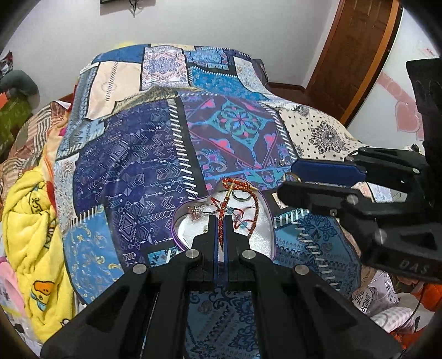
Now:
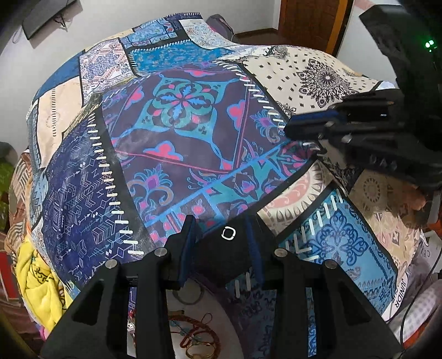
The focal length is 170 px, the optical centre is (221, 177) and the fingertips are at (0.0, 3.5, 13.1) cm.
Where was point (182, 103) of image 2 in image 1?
[240, 121]
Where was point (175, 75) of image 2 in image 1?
[236, 102]
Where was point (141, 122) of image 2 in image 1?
[211, 121]
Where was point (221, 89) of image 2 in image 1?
[263, 122]
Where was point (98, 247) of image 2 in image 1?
[158, 181]
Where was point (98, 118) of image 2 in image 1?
[178, 104]
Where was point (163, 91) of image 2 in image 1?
[228, 109]
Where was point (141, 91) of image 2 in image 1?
[213, 102]
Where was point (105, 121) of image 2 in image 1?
[184, 109]
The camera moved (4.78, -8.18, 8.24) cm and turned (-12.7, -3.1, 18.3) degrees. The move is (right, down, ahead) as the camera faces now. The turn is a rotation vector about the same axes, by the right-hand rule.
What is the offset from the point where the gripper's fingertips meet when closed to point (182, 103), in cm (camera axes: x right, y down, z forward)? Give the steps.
In image 1: (240, 121)
Lens distortion: too large to triangulate
Depth ≈ 17.3 cm
Right of the camera ≈ -4.3 cm
Down from the camera ≈ -8.3 cm
From the fingertips = (right, down, depth) - fingertips = (-4.3, -8.3, 17.3) - (0.0, 3.5, 13.1) = (-4.3, -11.8, 4.2) cm
Between the fingers? no
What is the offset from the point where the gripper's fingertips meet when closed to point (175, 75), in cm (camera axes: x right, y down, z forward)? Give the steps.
In image 1: (236, 102)
Lens distortion: too large to triangulate
Depth ≈ 19.5 cm
Right of the camera ≈ -6.3 cm
Down from the camera ≈ -14.0 cm
From the fingertips = (right, down, depth) - fingertips = (-6.3, -14.0, 19.5) - (0.0, 3.5, 13.1) = (-6.3, -17.5, 6.4) cm
Between the fingers? no
